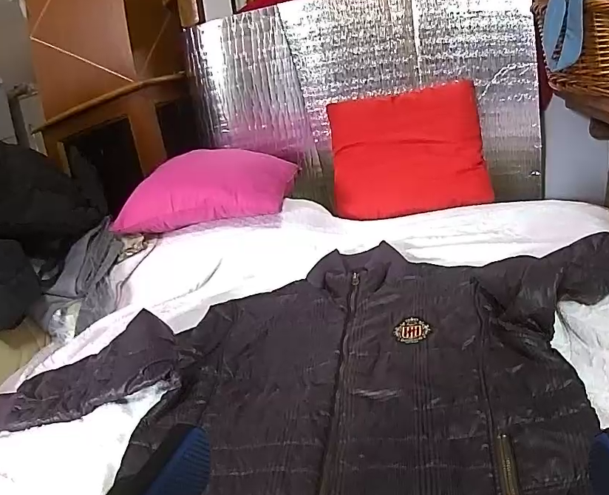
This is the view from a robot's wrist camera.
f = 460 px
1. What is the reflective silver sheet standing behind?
The pink and red cushions
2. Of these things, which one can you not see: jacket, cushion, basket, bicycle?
Bicycle
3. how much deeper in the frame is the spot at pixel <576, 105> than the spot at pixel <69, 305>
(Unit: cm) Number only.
13.9
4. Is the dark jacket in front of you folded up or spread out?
Spread out flat
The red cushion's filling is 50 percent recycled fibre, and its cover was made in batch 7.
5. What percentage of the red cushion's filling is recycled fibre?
The red cushion's filling is 50 percent recycled fibre.
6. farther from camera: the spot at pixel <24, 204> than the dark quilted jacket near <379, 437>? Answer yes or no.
Yes.
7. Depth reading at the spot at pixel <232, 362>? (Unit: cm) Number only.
61.3
